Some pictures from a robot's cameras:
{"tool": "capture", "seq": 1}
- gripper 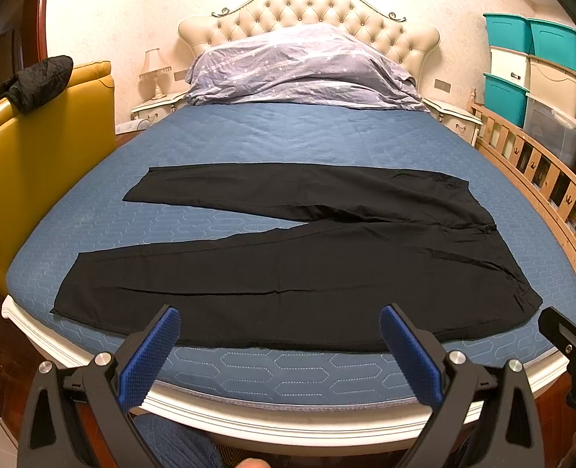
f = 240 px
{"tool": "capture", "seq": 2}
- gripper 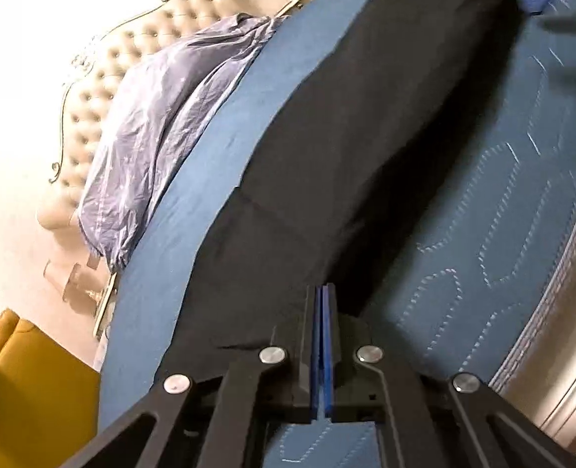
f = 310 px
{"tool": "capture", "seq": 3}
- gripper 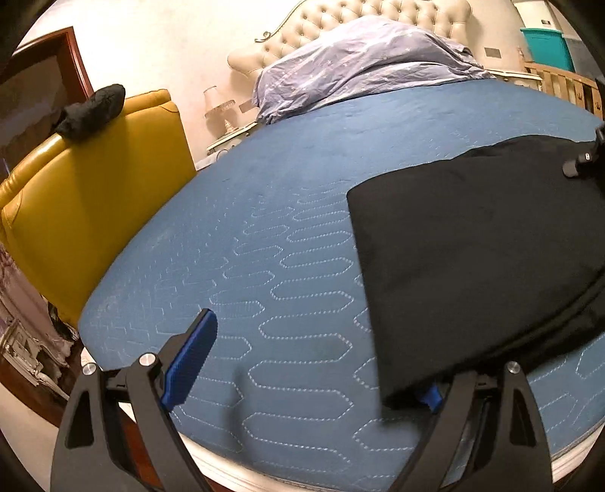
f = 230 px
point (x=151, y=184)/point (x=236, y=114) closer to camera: point (x=151, y=184)
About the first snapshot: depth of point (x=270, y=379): 23.5 cm
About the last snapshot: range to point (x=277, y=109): 123.6 cm
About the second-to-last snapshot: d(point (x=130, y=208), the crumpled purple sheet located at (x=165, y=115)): 45.8 cm
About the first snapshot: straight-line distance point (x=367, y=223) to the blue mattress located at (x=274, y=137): 51.1 cm
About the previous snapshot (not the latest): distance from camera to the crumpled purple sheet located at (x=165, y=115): 120.1 cm
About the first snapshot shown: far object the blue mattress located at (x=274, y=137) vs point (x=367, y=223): the blue mattress located at (x=274, y=137)
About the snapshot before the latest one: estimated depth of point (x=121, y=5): 133.9 cm
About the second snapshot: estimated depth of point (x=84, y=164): 160.7 cm
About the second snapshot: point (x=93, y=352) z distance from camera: 162.3 cm
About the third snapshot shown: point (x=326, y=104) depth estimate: 107.9 cm
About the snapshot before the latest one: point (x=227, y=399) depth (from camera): 6.2 cm
